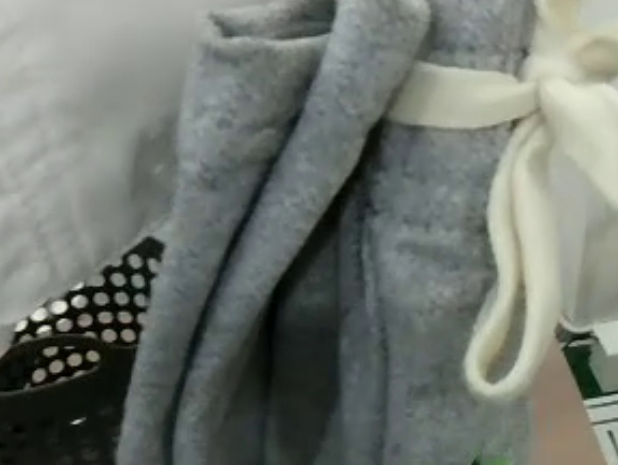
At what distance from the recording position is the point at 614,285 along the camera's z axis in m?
1.886

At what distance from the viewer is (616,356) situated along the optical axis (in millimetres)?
1613

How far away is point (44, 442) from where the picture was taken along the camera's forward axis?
0.540 metres

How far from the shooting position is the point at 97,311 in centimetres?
71.4

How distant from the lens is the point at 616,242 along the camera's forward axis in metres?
1.835
